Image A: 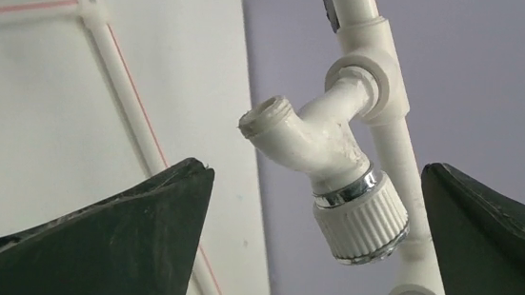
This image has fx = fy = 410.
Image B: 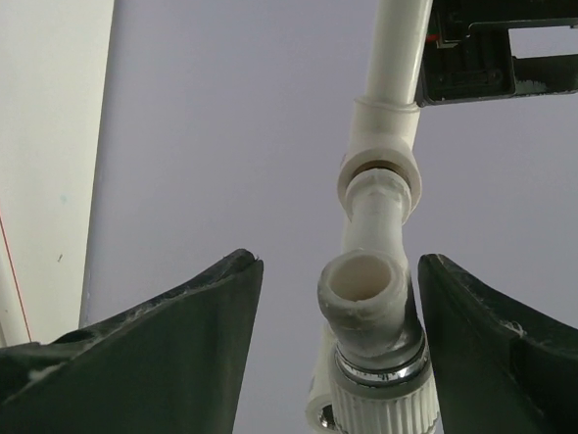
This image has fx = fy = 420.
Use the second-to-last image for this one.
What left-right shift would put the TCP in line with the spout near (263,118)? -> Compared with the fingertips, the spout near (263,118) sits off to the side by 18 mm to the left.
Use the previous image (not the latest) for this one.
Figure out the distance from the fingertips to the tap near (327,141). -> The separation between the fingertips and the tap near (327,141) measures 13 mm.
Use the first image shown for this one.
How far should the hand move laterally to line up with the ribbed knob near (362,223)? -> To line the gripper up with the ribbed knob near (362,223), it needs to move 19 mm to the right.
